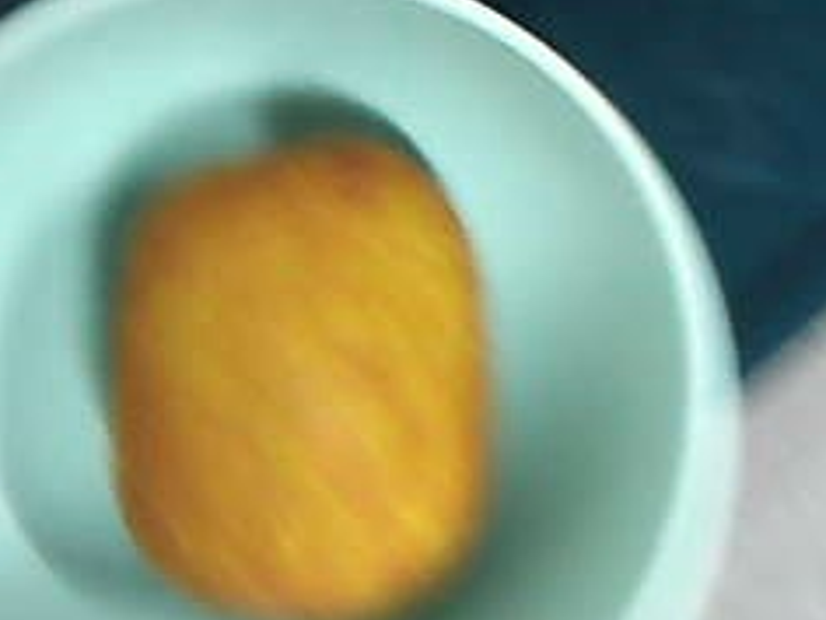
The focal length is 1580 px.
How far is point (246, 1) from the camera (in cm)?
23.1
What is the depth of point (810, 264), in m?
0.281
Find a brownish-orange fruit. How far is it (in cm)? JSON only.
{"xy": [302, 404], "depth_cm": 22.6}
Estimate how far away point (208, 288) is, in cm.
22.8
